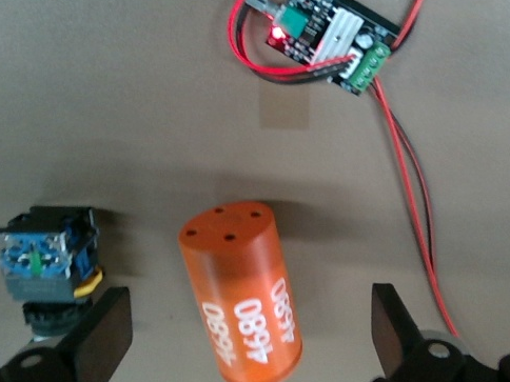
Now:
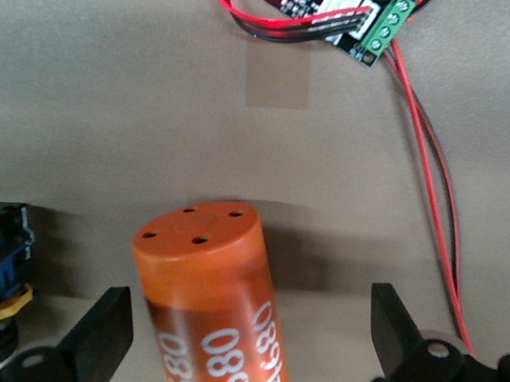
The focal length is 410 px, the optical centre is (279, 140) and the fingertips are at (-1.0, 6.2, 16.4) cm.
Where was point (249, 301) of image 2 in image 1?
[268, 280]
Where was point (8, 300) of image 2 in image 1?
[86, 280]
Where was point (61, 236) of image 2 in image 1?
[120, 230]
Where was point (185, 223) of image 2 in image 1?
[217, 222]
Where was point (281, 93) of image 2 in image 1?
[288, 117]
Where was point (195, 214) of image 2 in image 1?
[224, 214]
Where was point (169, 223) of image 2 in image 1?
[204, 222]
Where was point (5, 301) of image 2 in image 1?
[84, 281]
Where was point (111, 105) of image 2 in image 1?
[153, 131]
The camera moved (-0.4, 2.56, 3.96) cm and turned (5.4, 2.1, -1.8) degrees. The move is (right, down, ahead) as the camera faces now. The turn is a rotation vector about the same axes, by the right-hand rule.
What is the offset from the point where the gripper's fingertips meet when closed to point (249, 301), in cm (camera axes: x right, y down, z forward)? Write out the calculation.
Same point in image 1: (268, 280)
Lens distortion: small
Without the rotation = (268, 280) rotated by (-5.4, -2.1, 1.8) degrees = (247, 324)
Parallax in y = 324 − 301 = 23 px
Pixels from centre = 324 − 140 = 184 px
Depth = (focal length × move down − pixels from centre × move ahead) / parallax = (410 × 2.56 − 184 × 3.96) / 23 = (1049.6 − 728.64) / 23 = 320.96 / 23 = 14.0 cm
Right of the camera = (x − centre x) × depth / focal length = (249 − 279) × 14.0 / 410 = -1.0 cm
Down from the camera = (y − centre y) × depth / focal length = (301 − 140) × 14.0 / 410 = 5.5 cm
From the fingertips = (right, down, depth) − fingertips = (-1.0, 5.5, 14.0) − (-1.0, 6.2, 16.4) = (0.0, -0.7, -2.4) cm
Between the fingers? yes
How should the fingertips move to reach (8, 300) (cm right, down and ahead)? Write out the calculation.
Same point in image 1: (86, 280)
Lens distortion: small
Without the rotation = (86, 280) rotated by (-5.4, -2.1, 1.8) degrees = (54, 321)
Parallax in x = 54 − 8 = 46 px
Pixels from centre = 54 − 279 = -225 px
Depth = (focal length × move right − pixels from centre × move ahead) / parallax = (410 × (-0.4) − (-225) × 3.96) / 46 = (-164 − (-891)) / 46 = 727 / 46 = 15.8 cm
Right of the camera ≈ -10.6 cm
Down from the camera ≈ 6.3 cm
From the fingertips = (right, down, depth) − fingertips = (-10.6, 6.3, 15.8) − (-1.0, 6.2, 16.4) = (-9.6, 0.1, -0.6) cm
Between the fingers? no
